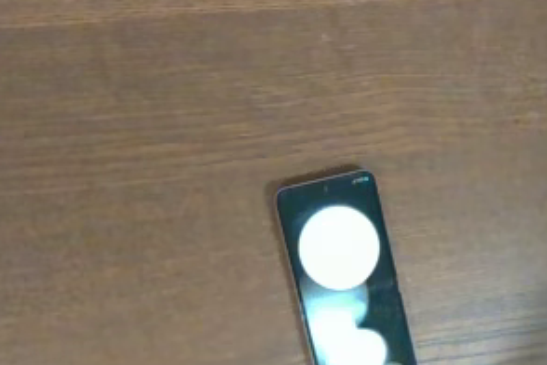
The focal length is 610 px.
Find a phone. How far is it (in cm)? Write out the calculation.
Pixel: (328, 207)
Edge pixels: (300, 307), (397, 285)
Apparent size = sqrt((397 - 300)**2 + (307 - 285)**2) = 99 px
Physical size ~ 6.9 cm
Distance from the camera = focal length * physical size / apparent size = 610 * 6.9 / 99 = 42.5 cm
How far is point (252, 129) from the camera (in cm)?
40.4
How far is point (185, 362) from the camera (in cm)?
39.2
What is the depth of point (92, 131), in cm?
38.0
